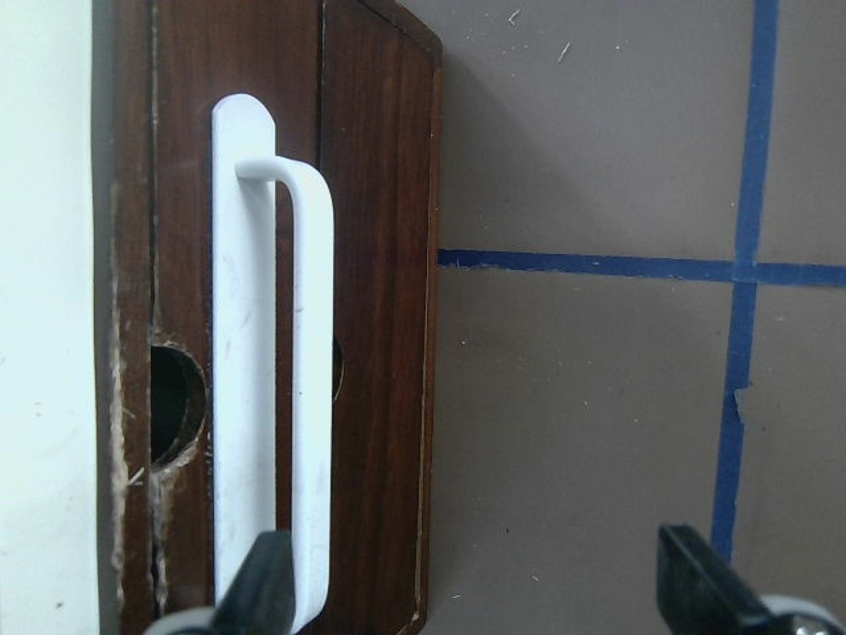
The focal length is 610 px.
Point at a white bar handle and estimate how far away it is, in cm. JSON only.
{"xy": [245, 166], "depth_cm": 19.9}
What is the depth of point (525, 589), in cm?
34.1
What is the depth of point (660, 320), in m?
0.301
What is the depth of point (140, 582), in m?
0.184
